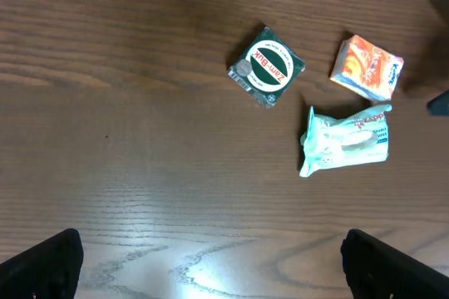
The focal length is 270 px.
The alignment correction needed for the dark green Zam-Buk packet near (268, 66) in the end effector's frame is 6.4 centimetres to the right and 2.4 centimetres up.
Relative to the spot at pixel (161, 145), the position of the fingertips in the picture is lower.
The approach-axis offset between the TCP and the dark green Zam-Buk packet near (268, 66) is 23.7 centimetres.
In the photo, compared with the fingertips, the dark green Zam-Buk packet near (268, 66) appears higher.
